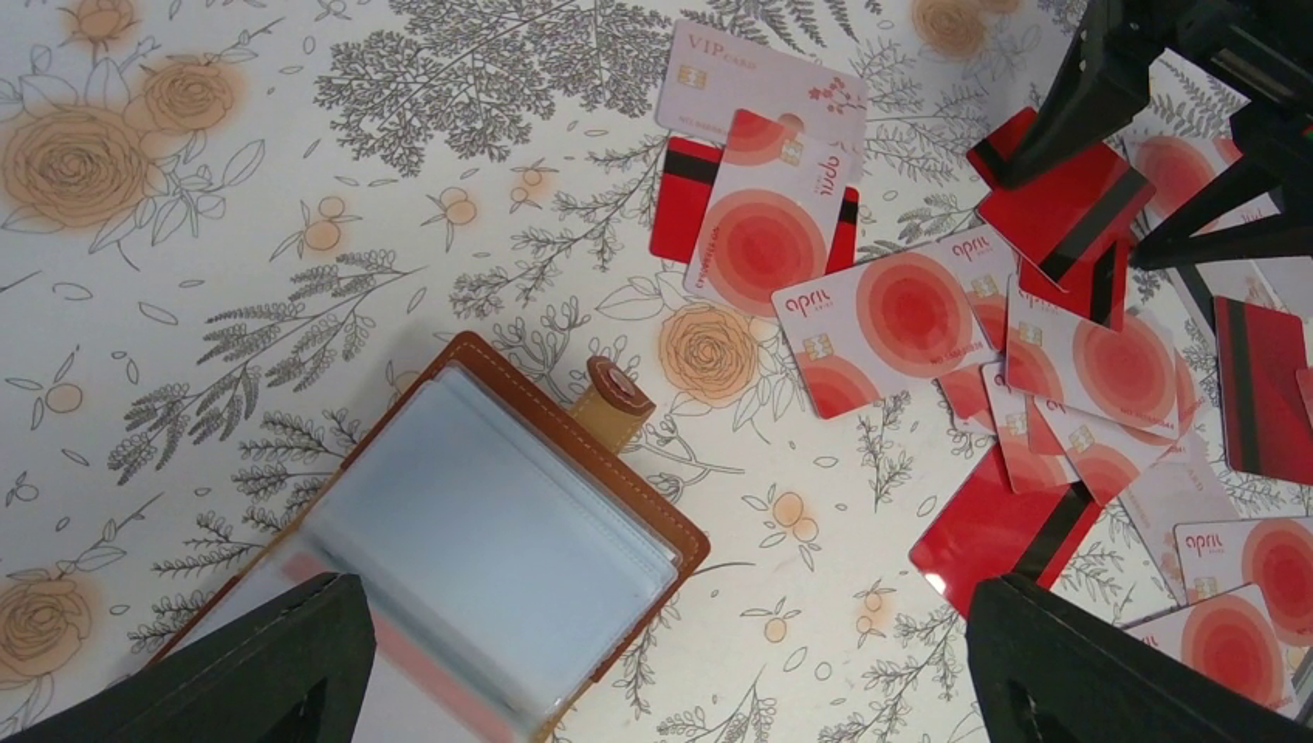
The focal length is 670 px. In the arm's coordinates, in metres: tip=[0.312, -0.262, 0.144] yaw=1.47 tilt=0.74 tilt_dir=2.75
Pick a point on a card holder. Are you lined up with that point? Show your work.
Card holder: pixel (496, 542)
Going straight down, the gripper lands at: (577, 580)
Error right in the image ≈ -0.024 m
Error up in the image ≈ 0.012 m
Image right, in the arm's axes = (cos(yaw), sin(yaw)) = (cos(1.47), sin(1.47)) = (0.101, 0.995)
Image up, in the arm's axes = (-sin(yaw), cos(yaw)) = (-0.995, 0.101)
Move = error right × image right + error up × image up = -0.024 × (0.101, 0.995) + 0.012 × (-0.995, 0.101) = (-0.014, -0.023) m
New position = tip + move = (0.312, -0.262) + (-0.014, -0.023) = (0.298, -0.285) m
Distance to move = √((-0.014)² + (-0.023)²) = 0.027 m
Lined up (within 0.02 m)? 0.027 ≥ 0.02, so no
